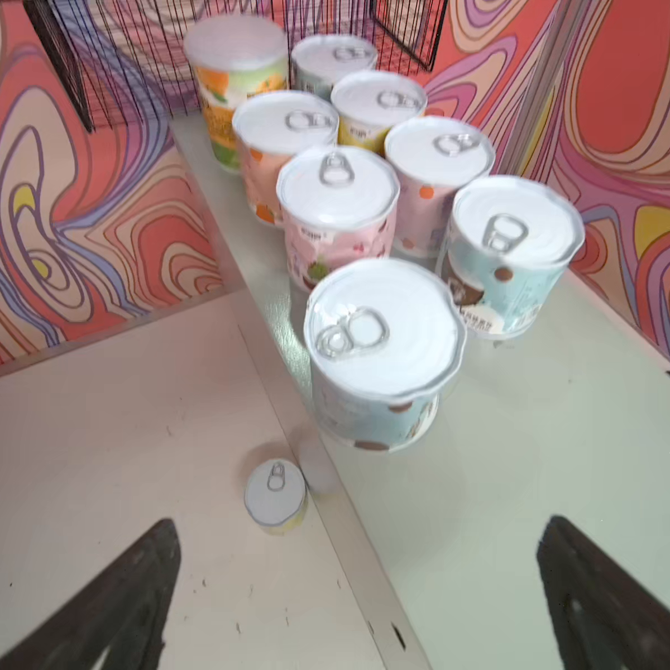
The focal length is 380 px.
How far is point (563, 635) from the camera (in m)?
0.08
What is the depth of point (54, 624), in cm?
6.2
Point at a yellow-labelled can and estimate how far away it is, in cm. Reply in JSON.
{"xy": [276, 501], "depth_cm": 45.6}
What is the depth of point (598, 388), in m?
0.23
